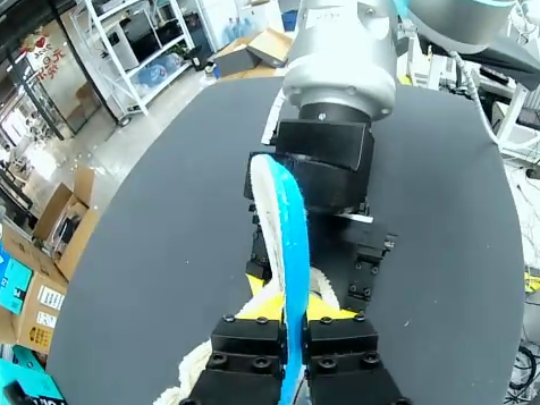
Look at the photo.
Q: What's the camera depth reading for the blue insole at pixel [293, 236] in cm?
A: 9.1 cm
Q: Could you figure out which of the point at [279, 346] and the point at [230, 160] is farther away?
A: the point at [230, 160]
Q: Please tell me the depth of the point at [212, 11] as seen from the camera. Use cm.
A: 279.3 cm
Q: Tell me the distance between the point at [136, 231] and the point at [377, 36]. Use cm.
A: 40.2 cm
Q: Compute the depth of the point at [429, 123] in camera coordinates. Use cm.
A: 31.8 cm
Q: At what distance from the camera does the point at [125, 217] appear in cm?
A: 37.7 cm
